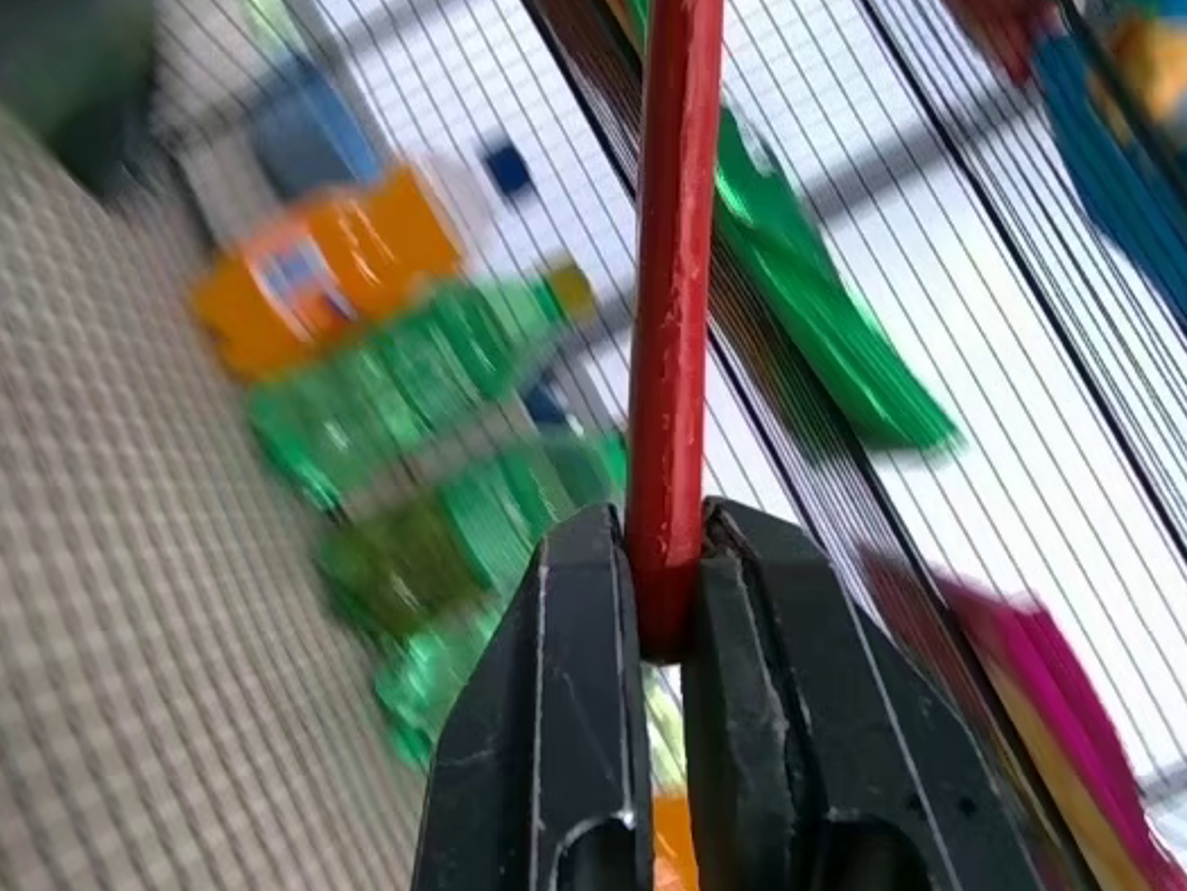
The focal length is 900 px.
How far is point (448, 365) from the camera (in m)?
0.391
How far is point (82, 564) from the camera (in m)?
0.261
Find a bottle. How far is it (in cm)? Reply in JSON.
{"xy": [390, 392], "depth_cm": 39.4}
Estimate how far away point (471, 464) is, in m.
0.396
